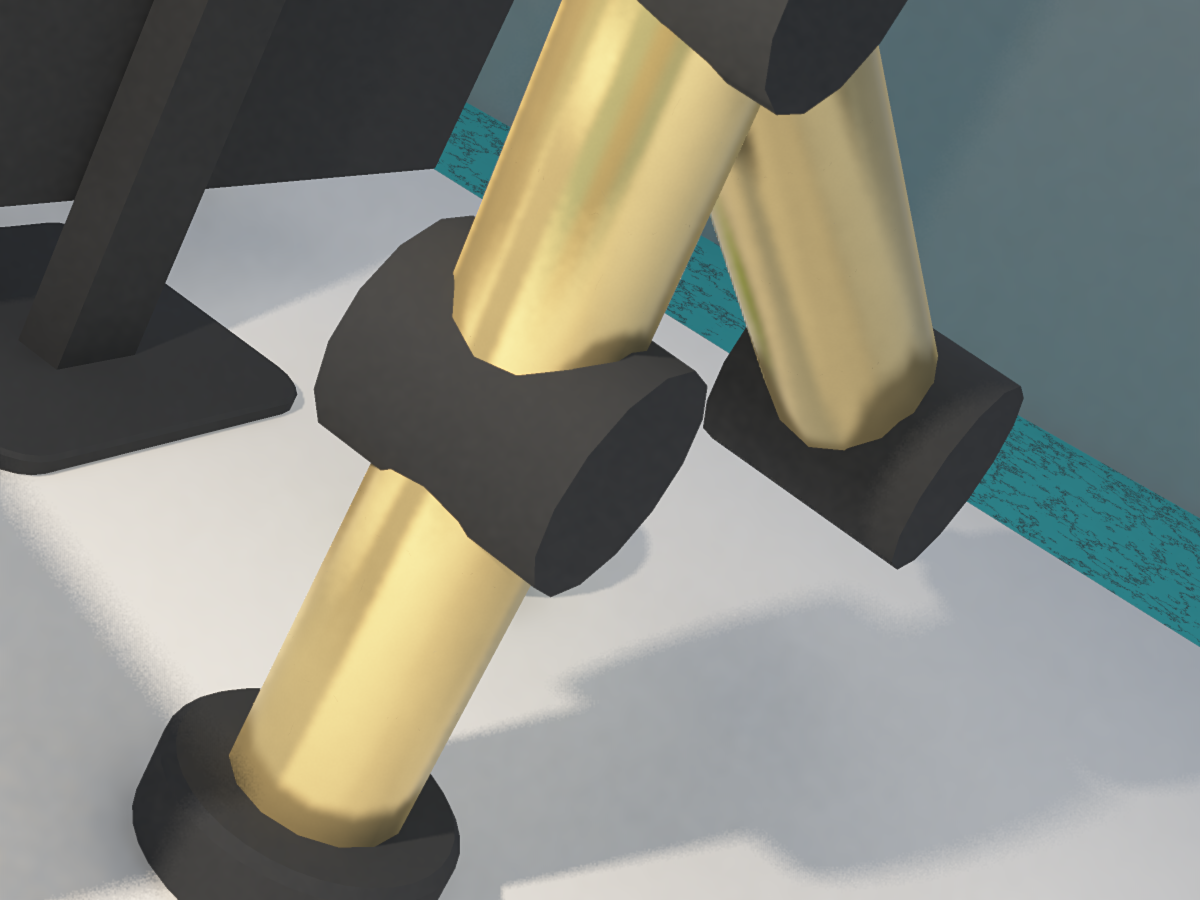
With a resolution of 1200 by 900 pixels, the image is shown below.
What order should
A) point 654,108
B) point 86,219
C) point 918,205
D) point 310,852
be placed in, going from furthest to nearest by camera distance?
point 918,205, point 86,219, point 310,852, point 654,108

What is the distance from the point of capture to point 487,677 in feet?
3.042

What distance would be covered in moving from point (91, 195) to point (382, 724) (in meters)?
0.354

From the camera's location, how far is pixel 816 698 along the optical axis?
1.056 meters

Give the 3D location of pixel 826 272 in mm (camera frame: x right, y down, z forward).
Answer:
(74, -58, 697)

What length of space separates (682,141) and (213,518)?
40.6 cm

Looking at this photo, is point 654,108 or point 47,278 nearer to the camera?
point 654,108

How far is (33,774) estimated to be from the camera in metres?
0.731

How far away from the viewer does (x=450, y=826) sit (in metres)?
0.754

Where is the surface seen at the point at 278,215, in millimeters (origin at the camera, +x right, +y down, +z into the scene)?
(-193, -141, 1282)

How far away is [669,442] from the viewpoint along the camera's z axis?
67.8 centimetres

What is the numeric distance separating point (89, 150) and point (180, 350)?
0.442 ft

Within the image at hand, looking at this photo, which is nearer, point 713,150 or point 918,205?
point 713,150

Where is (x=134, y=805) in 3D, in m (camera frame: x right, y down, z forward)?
(-0.159, 0.122, 0.732)

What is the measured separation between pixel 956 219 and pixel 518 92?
34.06 inches

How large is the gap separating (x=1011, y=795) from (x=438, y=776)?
34.9 centimetres

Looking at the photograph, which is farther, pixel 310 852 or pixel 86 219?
pixel 86 219

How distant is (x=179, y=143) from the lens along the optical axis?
94.1cm

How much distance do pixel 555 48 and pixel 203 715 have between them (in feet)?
0.910

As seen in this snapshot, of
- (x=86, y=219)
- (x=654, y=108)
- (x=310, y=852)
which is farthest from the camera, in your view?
(x=86, y=219)

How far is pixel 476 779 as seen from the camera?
854mm

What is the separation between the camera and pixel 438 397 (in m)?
0.644

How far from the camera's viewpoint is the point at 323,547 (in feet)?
3.148
